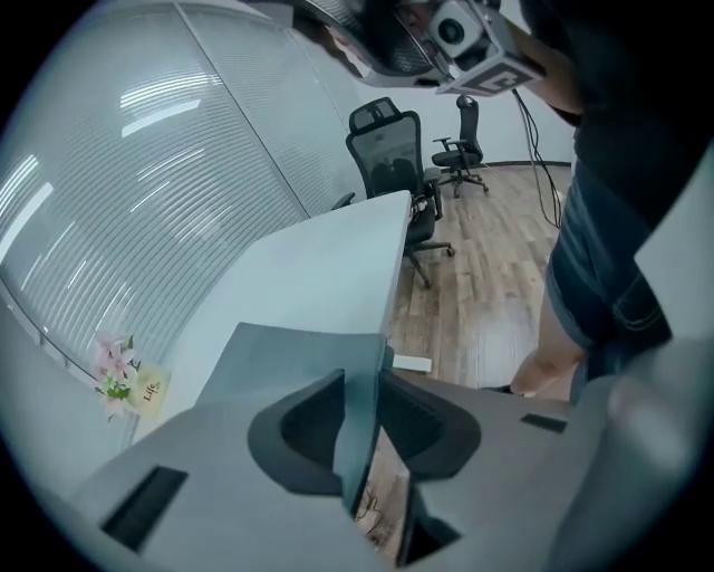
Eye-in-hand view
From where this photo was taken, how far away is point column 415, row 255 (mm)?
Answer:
The camera is separated from point column 415, row 255 by 1316 millimeters.
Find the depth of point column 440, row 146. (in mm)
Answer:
Seen from the camera, point column 440, row 146 lies at a depth of 2018 millimeters.
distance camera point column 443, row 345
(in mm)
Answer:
The distance from the camera to point column 443, row 345 is 793 millimeters.
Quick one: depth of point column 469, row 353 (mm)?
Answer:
The z-distance from the camera to point column 469, row 353 is 711 millimeters.
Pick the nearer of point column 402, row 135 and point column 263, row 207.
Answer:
Looking at point column 402, row 135 and point column 263, row 207, what sits nearer the lens is point column 263, row 207.
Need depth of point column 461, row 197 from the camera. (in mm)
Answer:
The camera sees point column 461, row 197 at a depth of 1681 millimeters.
